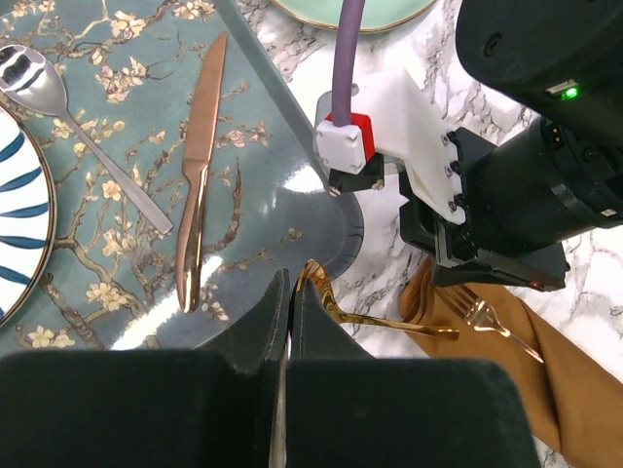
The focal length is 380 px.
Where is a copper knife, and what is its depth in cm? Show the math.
Location: (199, 167)
Edge pixels: (182, 310), (210, 47)
Apparent size = √((210 - 182)² + (310 - 47)²) = 264 px
Real size ≈ 20.4 cm
Depth = focal length · real size / apparent size = 380 · 20.4 / 264 = 29.4 cm
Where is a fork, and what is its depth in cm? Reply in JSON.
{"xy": [482, 315], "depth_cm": 30.8}
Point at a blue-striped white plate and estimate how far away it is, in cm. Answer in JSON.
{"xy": [13, 223], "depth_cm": 25.8}
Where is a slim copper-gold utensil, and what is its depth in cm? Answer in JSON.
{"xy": [389, 321], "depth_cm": 30.3}
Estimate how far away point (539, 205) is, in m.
0.167
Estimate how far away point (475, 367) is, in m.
0.033
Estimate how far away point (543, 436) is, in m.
0.300
